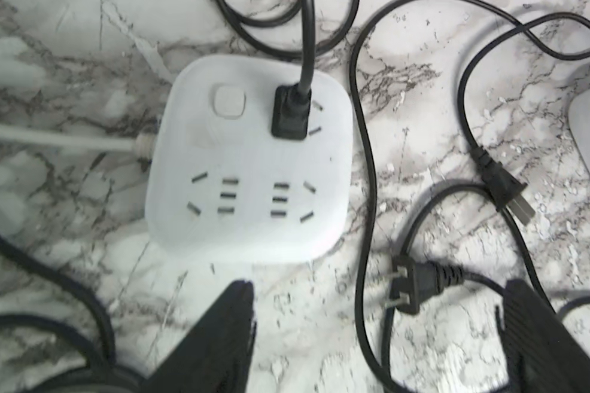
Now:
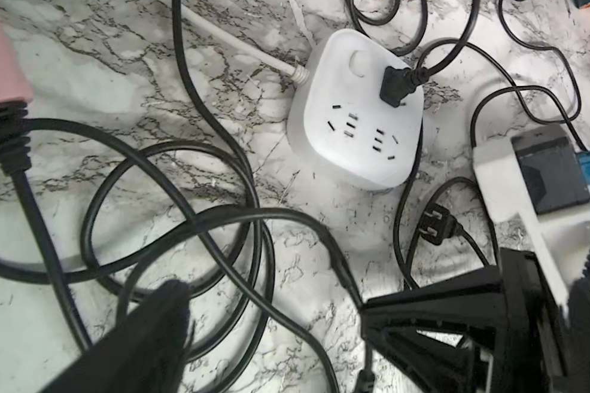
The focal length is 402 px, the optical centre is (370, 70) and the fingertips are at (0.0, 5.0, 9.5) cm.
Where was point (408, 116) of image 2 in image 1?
[328, 144]
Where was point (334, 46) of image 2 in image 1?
[183, 90]
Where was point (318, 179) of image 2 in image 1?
[219, 272]
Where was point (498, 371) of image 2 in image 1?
out of view
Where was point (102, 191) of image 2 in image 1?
out of view
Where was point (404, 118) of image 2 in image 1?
[321, 150]
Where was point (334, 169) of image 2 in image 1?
[227, 257]
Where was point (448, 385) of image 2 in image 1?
out of view
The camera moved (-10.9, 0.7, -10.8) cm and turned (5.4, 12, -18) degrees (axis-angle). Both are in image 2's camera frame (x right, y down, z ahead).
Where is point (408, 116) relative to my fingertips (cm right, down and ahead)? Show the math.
In image 1: (328, 144)
Lens distortion: small
With the camera's turn undone = (328, 144) rotated by (-5.4, -12, 18) degrees = (210, 157)
Shift in x = 210 − 408 = -198 px
Pixels from centre = 210 − 370 = -160 px
Depth = (focal length × move right − pixels from centre × move ahead) / shift = (402 × (-10.9) − (-160) × (-10.8)) / (-198) = (-4381.8 − 1728) / (-198) = -6109.8 / (-198) = 30.9 cm
Right of the camera ≈ 2.9 cm
Down from the camera ≈ 3.3 cm
From the fingertips = (right, down, depth) − fingertips = (2.9, 3.3, 30.9) − (0.0, 5.0, 9.5) = (2.9, -1.7, 21.4) cm
Would the fingertips close on that exact spot? no
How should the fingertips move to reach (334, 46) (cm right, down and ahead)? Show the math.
In image 1: (183, 90)
Lens distortion: small
With the camera's turn undone = (183, 90) rotated by (-5.4, -12, 18) degrees = (66, 51)
Shift in x = 66 − 334 = -268 px
Pixels from centre = 66 − 370 = -304 px
Depth = (focal length × move right − pixels from centre × move ahead) / shift = (402 × (-10.9) − (-304) × (-10.8)) / (-268) = (-4381.8 − 3283.2) / (-268) = -7665 / (-268) = 28.6 cm
Right of the camera = (x − centre x) × depth / focal length = (334 − 370) × 28.6 / 402 = -2.6 cm
Down from the camera = (y − centre y) × depth / focal length = (46 − 70) × 28.6 / 402 = -1.7 cm
From the fingertips = (right, down, depth) − fingertips = (-2.6, -1.7, 28.6) − (0.0, 5.0, 9.5) = (-2.6, -6.7, 19.1) cm
Would the fingertips close on that exact spot? no
